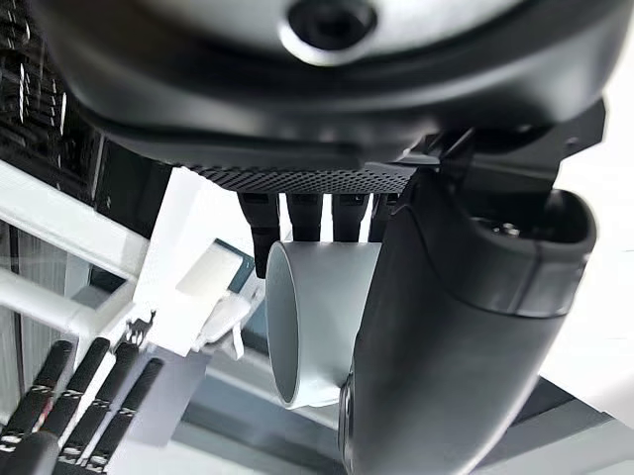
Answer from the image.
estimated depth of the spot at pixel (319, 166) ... 6.2 cm
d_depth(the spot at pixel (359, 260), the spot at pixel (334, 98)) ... 9.8 cm
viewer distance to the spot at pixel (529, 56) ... 4.0 cm
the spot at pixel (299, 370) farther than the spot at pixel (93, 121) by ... 7.9 cm
